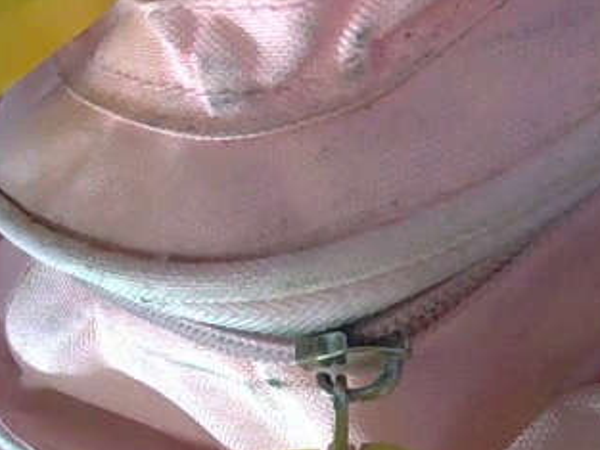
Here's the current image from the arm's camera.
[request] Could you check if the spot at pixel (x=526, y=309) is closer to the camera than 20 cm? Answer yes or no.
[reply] yes
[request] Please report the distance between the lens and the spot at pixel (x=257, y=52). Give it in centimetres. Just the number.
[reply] 10.4
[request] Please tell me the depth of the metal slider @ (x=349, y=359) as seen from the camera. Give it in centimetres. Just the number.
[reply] 10.6
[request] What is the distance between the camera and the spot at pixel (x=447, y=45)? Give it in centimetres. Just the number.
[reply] 10.0
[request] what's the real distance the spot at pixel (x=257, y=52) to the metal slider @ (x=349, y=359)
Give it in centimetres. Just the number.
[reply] 4.5
